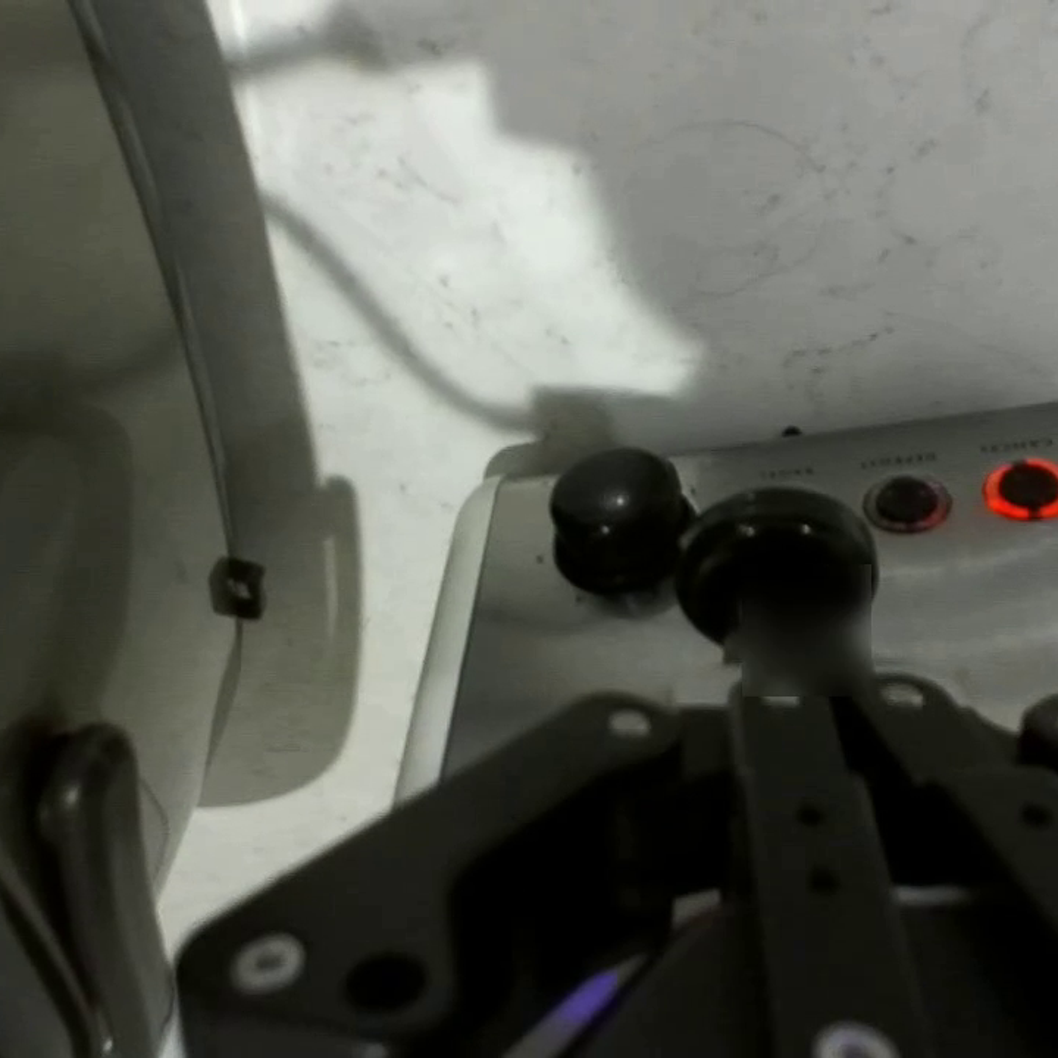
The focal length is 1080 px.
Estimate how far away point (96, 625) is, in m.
0.179
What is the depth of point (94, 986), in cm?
18.9
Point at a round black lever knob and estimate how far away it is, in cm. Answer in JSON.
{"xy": [776, 537], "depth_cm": 16.4}
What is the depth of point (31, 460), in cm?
15.5
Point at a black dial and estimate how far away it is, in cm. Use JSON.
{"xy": [614, 513], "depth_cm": 20.1}
